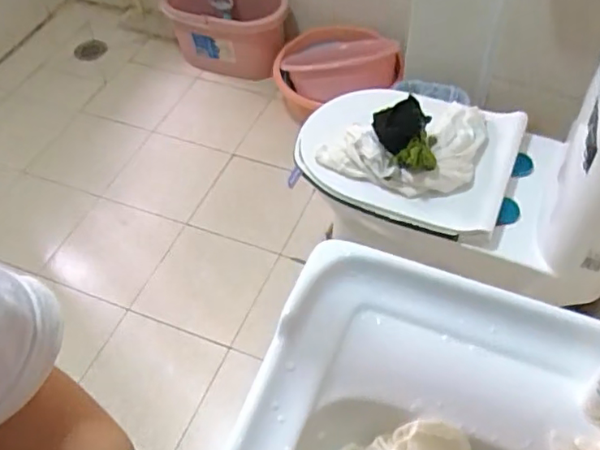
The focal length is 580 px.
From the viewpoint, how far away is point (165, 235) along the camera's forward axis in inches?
69.03

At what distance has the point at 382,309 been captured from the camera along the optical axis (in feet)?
2.25

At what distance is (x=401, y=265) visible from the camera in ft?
2.29

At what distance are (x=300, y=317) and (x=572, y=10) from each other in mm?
1231

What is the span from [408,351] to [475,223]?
1.840 feet

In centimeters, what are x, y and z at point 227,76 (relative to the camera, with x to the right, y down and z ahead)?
(-27.2, -55.9, 218.2)

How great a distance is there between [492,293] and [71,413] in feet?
1.64

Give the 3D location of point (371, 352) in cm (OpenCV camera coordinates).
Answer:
(8.2, 14.7, 66.0)

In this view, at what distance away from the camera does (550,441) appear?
0.59 metres

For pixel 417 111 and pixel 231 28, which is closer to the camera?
pixel 417 111

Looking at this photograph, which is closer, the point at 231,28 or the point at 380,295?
the point at 380,295

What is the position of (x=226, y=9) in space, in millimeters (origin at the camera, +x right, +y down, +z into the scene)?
(-263, -770, 2066)

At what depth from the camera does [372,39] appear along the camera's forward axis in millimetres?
1916

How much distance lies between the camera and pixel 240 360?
145.8cm

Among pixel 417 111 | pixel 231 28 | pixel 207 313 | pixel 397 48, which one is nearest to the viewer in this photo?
pixel 417 111

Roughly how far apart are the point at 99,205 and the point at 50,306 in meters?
1.59

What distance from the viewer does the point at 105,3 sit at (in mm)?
2450

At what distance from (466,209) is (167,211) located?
3.202ft

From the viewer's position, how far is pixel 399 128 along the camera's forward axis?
1.11 metres

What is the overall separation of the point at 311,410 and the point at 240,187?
1248mm

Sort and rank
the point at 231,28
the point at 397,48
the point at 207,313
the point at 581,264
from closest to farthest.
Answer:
the point at 581,264 < the point at 207,313 < the point at 397,48 < the point at 231,28

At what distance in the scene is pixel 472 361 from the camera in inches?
25.99

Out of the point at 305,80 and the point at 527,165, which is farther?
the point at 305,80
